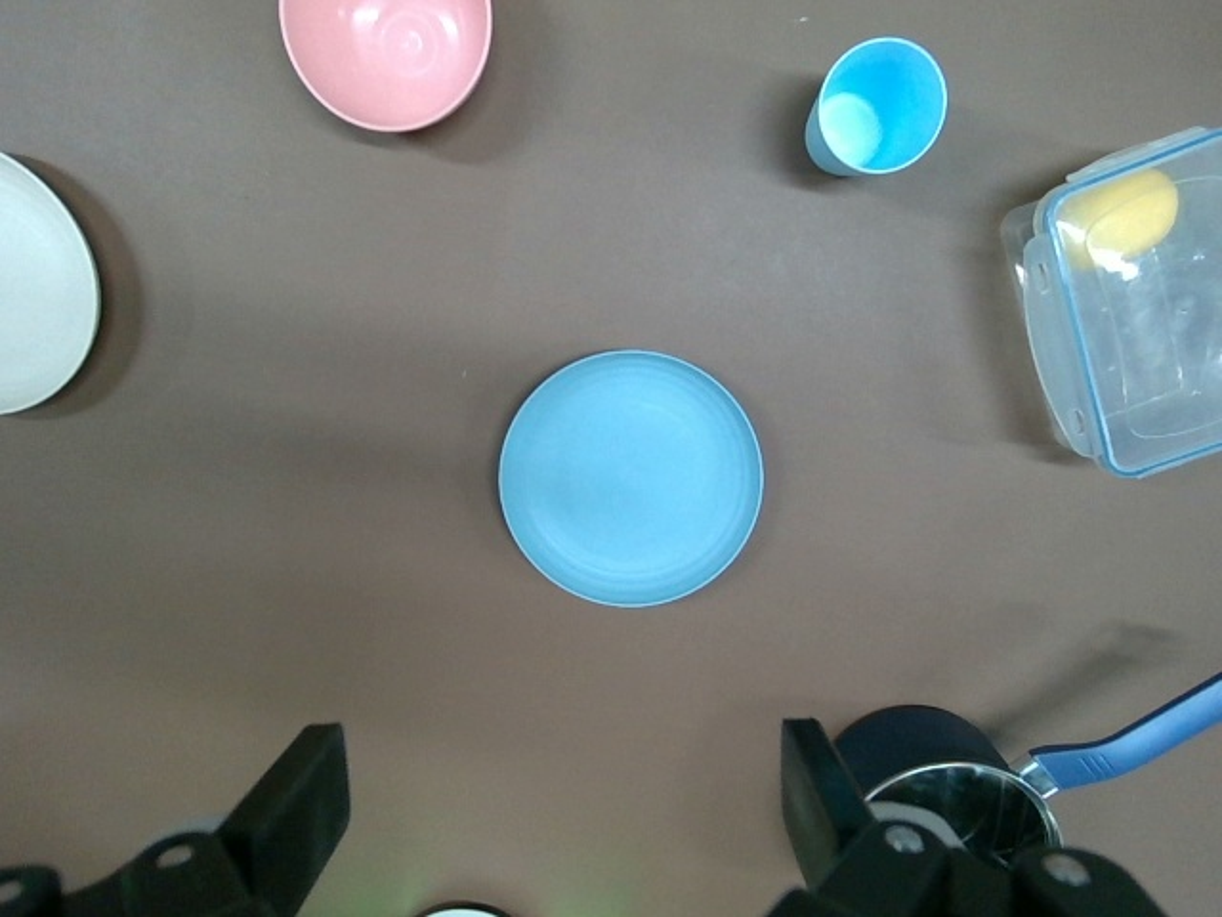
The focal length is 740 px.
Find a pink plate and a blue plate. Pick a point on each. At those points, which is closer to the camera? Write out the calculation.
Pink plate: at (392, 65), depth ≈ 51.6 cm
Blue plate: at (631, 457), depth ≈ 57.8 cm
Comparison: 51.6 < 57.8
Closer: pink plate
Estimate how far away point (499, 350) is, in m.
0.564
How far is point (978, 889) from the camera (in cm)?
10.0
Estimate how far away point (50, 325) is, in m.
0.541
